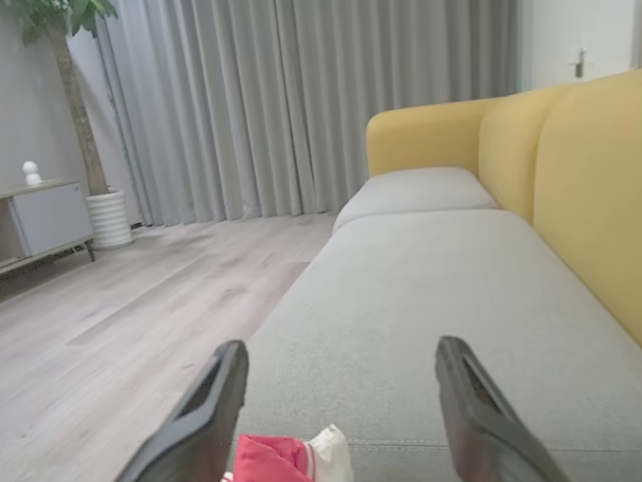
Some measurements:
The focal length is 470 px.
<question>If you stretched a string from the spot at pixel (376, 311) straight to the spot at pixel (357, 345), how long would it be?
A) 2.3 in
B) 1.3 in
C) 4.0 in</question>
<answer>C)</answer>
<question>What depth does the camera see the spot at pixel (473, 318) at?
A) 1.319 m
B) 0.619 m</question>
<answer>B)</answer>
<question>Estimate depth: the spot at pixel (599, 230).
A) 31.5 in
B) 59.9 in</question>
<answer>A)</answer>
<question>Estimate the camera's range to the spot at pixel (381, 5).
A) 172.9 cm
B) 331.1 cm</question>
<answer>B)</answer>
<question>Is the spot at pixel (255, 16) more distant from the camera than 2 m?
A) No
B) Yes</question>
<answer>B)</answer>
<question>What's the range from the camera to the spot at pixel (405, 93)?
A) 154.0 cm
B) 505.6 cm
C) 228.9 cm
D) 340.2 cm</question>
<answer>D)</answer>
